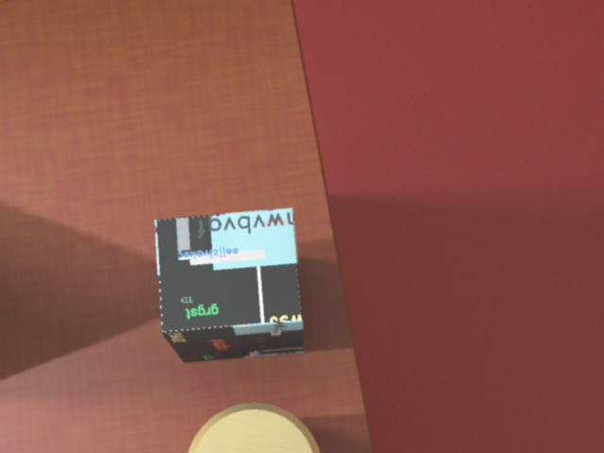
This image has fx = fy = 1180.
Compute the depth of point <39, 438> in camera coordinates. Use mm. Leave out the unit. 743
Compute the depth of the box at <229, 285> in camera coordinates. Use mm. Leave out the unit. 642
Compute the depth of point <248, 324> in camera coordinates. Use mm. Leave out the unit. 637
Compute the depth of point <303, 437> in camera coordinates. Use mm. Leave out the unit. 634
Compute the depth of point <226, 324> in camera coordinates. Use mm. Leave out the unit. 637
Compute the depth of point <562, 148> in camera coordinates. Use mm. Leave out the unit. 1606
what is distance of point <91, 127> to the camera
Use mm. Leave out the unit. 793
